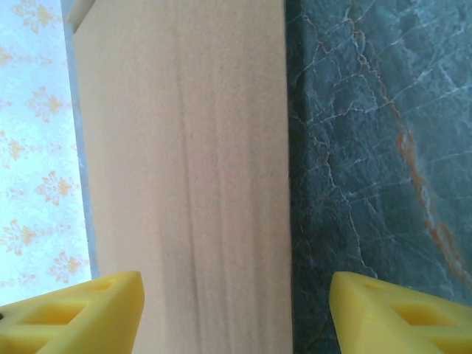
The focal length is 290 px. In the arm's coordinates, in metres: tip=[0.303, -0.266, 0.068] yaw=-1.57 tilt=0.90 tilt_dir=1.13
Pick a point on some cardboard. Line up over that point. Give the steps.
Cardboard: pixel (182, 85)
Going straight down, the gripper lands at: (332, 243)
Error right in the image: about -0.051 m
Error up in the image: about 0.073 m
Image right, in the arm's axes = (cos(yaw), sin(yaw)) = (cos(-1.57), sin(-1.57)) = (0.001, -1.000)
Image up, in the arm's axes = (-sin(yaw), cos(yaw)) = (1.000, 0.001)
Move = error right * image right + error up * image up = -0.051 * (0.001, -1.000) + 0.073 * (1.000, 0.001) = (0.073, 0.051) m
New position = tip + move = (0.303, -0.266) + (0.073, 0.051) = (0.376, -0.215) m
Distance to move = sqrt(0.073^2 + 0.051^2) = 0.089 m
Lined up before moving (within 0.02 m)? 0.089 >= 0.02, so no
